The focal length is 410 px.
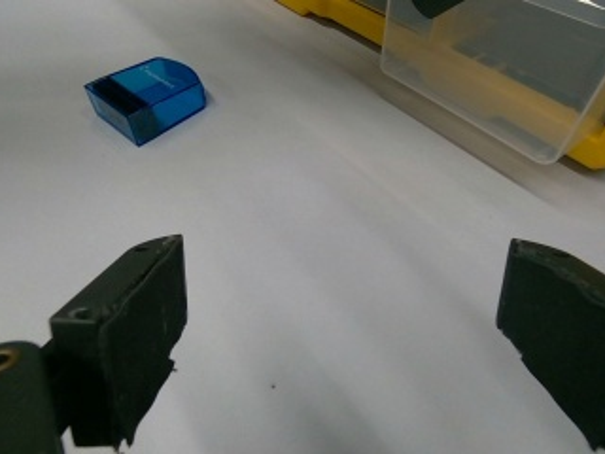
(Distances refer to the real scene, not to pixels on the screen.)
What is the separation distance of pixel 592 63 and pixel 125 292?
216 mm

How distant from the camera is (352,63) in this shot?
0.300 metres

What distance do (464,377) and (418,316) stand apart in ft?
0.093

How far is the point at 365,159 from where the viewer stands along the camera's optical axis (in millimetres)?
234

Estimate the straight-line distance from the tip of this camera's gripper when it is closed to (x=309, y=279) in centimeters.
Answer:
7.3

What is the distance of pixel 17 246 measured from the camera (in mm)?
199

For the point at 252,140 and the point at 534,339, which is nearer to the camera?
the point at 534,339

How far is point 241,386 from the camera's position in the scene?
6.08 inches

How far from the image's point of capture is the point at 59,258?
0.195m

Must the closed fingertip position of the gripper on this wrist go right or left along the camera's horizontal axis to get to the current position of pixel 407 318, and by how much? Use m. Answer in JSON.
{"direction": "right", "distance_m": 0.035}

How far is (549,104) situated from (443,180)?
63 mm

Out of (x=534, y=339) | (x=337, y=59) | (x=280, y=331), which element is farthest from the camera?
(x=337, y=59)

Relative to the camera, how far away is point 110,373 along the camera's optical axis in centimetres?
6.3

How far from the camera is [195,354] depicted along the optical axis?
163mm

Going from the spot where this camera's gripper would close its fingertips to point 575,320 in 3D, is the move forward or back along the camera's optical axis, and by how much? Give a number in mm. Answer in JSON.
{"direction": "back", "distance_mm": 39}

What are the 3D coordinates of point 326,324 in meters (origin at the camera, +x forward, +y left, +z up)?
(0.170, -0.010, -0.040)

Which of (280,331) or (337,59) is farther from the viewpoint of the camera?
(337,59)

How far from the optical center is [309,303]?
17.6 centimetres

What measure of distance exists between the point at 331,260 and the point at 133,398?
5.05 inches

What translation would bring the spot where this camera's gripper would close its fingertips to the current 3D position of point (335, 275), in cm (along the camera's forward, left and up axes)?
(7.3, -0.6, -1.3)

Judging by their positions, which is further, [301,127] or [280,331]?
[301,127]

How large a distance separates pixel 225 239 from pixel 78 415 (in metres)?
0.137

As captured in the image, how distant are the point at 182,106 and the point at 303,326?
0.530 feet

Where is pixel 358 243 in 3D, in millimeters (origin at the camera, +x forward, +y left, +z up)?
(196, -27, -8)

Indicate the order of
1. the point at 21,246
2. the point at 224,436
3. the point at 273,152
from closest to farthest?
the point at 224,436 → the point at 21,246 → the point at 273,152

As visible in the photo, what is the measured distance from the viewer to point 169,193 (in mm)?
220

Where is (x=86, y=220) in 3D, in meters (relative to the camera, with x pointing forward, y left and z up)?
(0.209, 0.111, 0.003)
